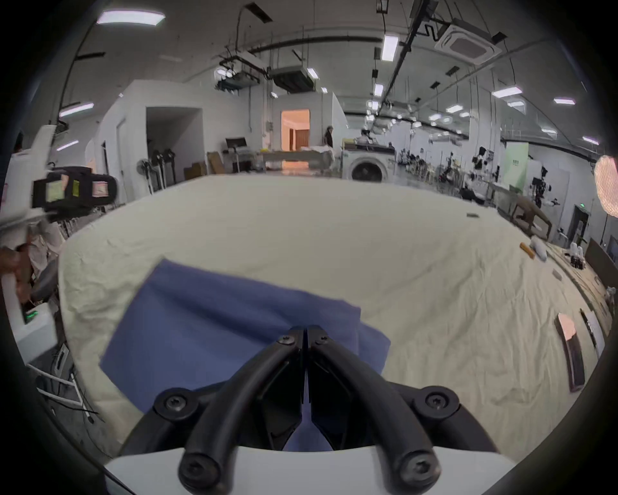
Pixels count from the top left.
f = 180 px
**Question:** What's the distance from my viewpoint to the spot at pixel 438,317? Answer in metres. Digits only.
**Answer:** 0.169

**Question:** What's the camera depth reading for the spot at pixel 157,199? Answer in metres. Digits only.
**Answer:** 0.695

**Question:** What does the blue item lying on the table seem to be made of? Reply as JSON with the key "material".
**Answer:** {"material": "fabric"}

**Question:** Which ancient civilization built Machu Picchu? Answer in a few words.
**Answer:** The Inca

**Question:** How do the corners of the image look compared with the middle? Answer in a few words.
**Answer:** Dark, almost black

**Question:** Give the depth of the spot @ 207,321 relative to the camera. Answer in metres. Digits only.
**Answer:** 0.128

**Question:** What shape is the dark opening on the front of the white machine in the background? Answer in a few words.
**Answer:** Round

